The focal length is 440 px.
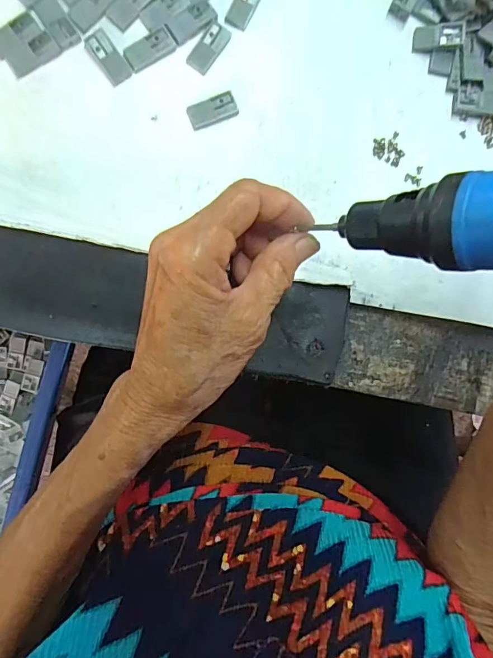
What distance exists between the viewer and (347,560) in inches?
9.27

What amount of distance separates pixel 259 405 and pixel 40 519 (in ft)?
0.667

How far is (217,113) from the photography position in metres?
0.252

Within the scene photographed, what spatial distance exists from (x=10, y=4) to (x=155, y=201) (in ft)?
0.429

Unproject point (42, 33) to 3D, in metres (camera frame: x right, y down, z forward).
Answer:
(-0.111, -0.161, 0.239)

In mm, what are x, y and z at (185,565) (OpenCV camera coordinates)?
(-32, 123, 229)

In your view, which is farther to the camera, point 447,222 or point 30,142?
point 30,142

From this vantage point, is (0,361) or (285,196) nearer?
(285,196)

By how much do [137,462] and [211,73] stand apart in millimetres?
215

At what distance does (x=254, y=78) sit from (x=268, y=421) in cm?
25.4

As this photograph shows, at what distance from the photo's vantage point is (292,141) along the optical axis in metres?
0.259

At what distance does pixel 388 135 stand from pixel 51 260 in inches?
8.18

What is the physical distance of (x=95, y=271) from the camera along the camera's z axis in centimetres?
23.4

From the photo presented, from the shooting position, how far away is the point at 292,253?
0.202 metres

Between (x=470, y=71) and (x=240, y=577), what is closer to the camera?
(x=240, y=577)

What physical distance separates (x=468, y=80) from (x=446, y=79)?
0.012m

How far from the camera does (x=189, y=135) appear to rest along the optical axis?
252 millimetres

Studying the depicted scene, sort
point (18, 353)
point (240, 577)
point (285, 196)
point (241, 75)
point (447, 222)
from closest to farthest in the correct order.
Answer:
point (447, 222), point (285, 196), point (240, 577), point (241, 75), point (18, 353)

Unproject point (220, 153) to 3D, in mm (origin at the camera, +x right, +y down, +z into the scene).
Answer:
(-15, -101, 253)

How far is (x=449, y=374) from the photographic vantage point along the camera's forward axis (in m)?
0.272

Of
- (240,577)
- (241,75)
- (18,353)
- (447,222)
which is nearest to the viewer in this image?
(447,222)

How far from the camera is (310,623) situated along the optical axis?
0.216 metres

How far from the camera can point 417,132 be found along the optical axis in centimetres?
26.7
